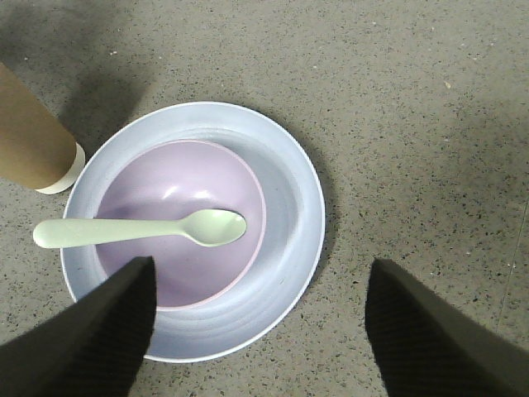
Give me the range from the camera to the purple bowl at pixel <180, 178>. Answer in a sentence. It's about 35.7 cm away.
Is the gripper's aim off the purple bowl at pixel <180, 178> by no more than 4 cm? No
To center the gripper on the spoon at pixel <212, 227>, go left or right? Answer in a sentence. I'm going with left.
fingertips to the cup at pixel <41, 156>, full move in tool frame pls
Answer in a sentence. In the tool frame, the offset from the fingertips to the cup at pixel <41, 156> is 18.3 cm left, 3.0 cm down and 22.9 cm forward.
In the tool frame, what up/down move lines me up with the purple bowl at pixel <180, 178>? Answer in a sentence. Move 5.2 cm down.
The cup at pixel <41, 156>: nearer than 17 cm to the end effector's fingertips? No
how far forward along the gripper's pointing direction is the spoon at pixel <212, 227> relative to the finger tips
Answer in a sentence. The spoon at pixel <212, 227> is 20.3 cm ahead.
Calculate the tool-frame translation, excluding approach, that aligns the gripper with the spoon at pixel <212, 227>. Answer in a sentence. It's 4.1 cm left and 8.4 cm down in the gripper's frame.
